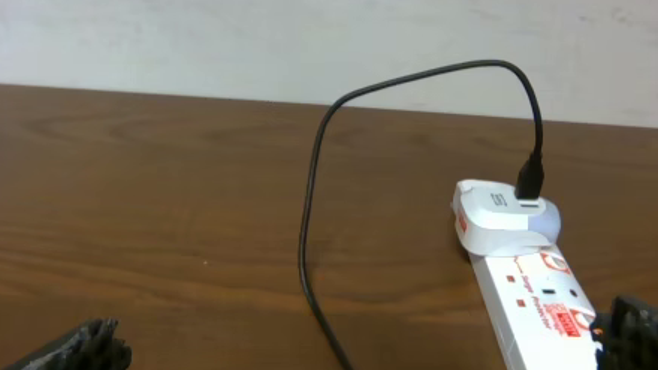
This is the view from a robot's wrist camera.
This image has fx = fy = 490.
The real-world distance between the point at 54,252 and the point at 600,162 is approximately 52 cm.
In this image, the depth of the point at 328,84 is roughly 60 cm.
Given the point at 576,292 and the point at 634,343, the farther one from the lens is the point at 576,292.
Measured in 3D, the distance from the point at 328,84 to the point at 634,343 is 54 cm.
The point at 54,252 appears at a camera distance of 36 cm.
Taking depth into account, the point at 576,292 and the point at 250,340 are 21 cm apart.
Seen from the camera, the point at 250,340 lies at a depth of 30 cm.
